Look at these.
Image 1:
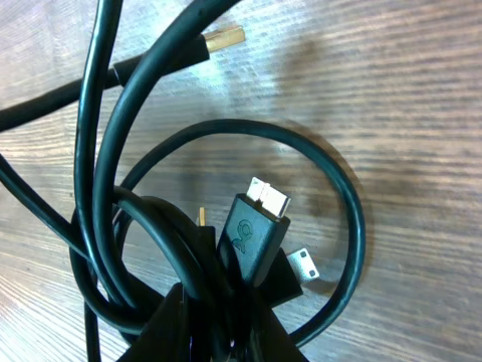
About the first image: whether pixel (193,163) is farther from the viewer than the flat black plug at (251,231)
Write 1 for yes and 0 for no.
1
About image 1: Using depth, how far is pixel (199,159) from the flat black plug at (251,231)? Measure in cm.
roughly 6.2 centimeters
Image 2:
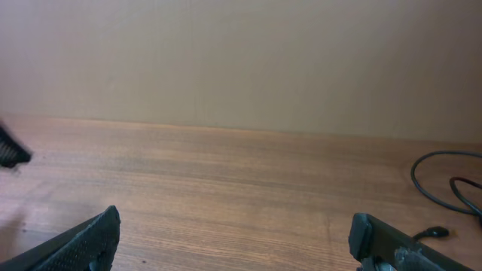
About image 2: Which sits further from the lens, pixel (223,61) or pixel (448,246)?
pixel (223,61)
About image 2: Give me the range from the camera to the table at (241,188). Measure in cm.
roughly 41.6 centimeters
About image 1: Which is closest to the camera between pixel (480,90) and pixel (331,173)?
pixel (480,90)
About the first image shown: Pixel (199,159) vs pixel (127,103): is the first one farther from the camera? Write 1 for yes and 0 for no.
1
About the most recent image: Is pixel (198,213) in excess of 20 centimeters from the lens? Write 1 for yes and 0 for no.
1
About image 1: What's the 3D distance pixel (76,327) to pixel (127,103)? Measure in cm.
roughly 24.0 centimeters
